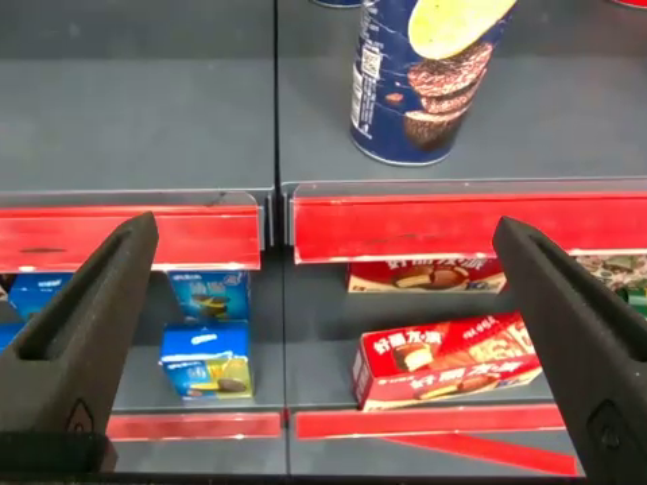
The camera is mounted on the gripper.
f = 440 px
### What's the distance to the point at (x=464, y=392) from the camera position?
The distance from the camera to the point at (x=464, y=392) is 561 mm.

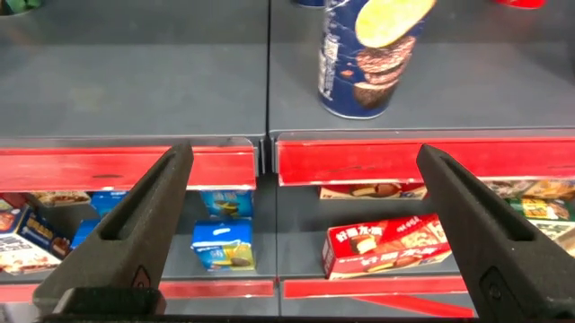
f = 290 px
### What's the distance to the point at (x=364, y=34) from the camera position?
The distance from the camera to the point at (x=364, y=34) is 193 mm.

